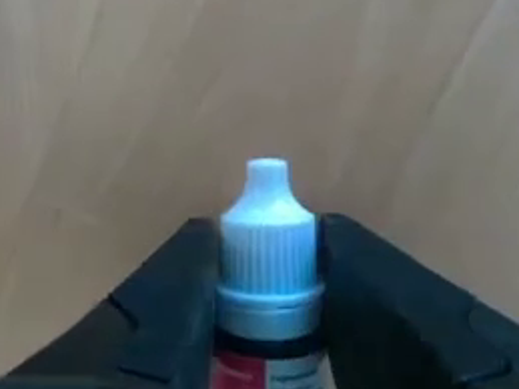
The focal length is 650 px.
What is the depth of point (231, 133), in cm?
10.6
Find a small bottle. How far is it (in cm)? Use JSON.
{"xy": [267, 367], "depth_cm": 9.3}
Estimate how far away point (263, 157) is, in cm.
10.6
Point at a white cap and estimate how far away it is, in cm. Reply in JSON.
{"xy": [271, 291], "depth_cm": 9.2}
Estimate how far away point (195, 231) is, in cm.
9.7
